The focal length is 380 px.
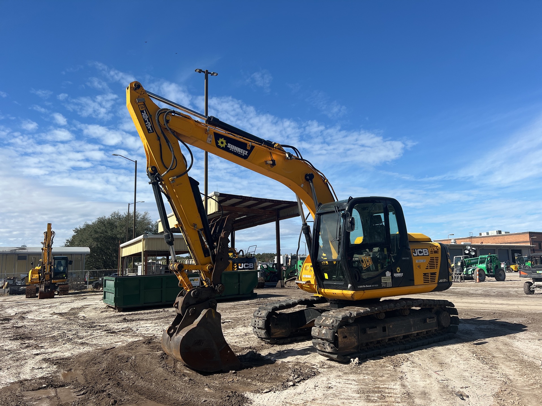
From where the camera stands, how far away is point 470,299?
17.3 meters

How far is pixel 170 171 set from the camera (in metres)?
6.80

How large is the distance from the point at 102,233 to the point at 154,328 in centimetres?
5203

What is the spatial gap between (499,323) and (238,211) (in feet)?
63.0

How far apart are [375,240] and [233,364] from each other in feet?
11.7

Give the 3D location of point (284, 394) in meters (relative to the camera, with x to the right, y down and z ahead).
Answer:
(0.19, 2.66, 5.20)

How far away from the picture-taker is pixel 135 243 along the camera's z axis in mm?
33844

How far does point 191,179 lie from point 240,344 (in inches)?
151

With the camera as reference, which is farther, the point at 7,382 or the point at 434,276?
the point at 434,276

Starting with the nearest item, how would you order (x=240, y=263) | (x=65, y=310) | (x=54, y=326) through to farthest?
(x=54, y=326) → (x=65, y=310) → (x=240, y=263)

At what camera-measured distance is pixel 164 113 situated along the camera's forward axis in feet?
22.8

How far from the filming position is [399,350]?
296 inches

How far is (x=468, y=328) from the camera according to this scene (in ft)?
32.3

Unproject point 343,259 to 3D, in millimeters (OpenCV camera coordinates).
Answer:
(1364, 1063, 7023)

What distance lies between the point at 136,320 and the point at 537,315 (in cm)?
1286

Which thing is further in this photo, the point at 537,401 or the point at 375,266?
the point at 375,266

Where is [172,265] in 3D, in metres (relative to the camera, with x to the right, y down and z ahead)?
(-1.69, 1.07, 6.46)

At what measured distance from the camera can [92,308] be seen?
54.1 feet

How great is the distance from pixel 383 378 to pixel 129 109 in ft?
20.6

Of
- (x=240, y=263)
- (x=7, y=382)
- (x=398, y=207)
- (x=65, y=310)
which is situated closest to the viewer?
(x=7, y=382)

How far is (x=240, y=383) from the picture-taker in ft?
18.5

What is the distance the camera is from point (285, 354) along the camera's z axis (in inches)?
288

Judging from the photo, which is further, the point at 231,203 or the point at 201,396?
the point at 231,203
